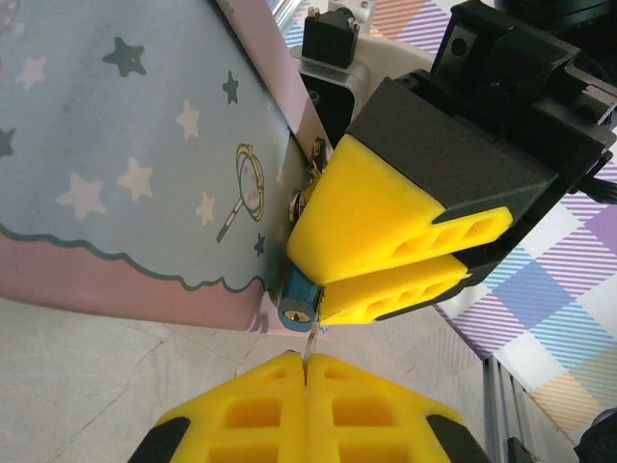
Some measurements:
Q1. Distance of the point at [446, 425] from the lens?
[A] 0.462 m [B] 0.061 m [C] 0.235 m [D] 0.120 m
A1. [B] 0.061 m

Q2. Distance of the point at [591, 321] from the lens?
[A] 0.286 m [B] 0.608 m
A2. [B] 0.608 m

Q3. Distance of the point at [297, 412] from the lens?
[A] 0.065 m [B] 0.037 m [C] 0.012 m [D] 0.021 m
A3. [A] 0.065 m

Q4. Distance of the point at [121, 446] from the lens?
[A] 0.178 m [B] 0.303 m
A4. [A] 0.178 m

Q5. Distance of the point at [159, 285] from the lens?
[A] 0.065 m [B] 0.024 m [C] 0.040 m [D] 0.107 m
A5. [A] 0.065 m

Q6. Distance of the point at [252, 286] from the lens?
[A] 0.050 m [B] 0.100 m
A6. [B] 0.100 m

